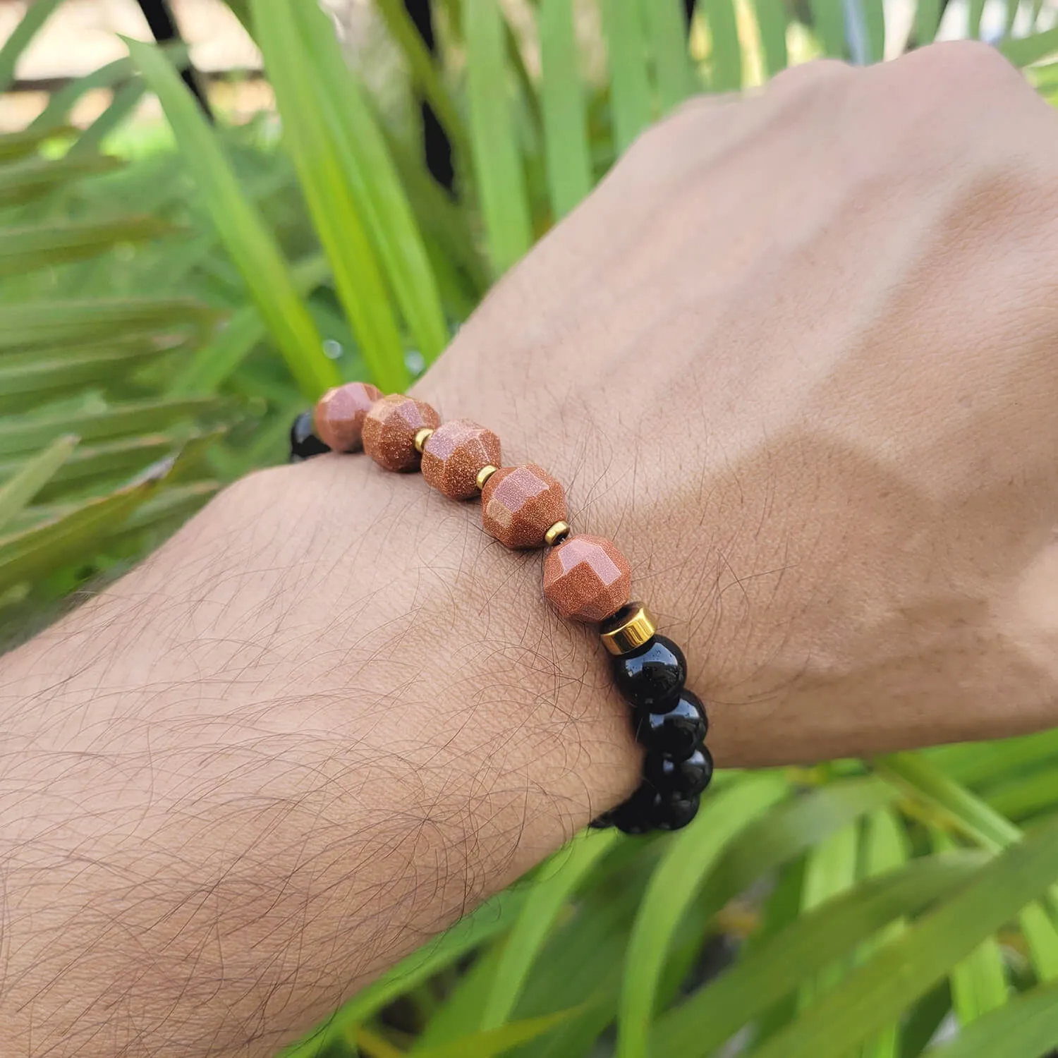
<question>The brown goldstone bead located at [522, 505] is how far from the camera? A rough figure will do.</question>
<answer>16 cm.</answer>
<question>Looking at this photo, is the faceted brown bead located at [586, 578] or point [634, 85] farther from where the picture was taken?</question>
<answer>Point [634, 85].</answer>
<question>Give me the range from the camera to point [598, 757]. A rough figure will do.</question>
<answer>16 cm.</answer>
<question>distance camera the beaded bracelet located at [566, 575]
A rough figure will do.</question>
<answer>15 cm.</answer>
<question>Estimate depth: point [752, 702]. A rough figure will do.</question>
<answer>17 cm.</answer>
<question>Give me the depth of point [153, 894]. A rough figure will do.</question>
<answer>14 cm.</answer>
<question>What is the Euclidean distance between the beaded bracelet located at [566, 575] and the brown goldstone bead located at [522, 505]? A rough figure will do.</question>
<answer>1 cm.</answer>
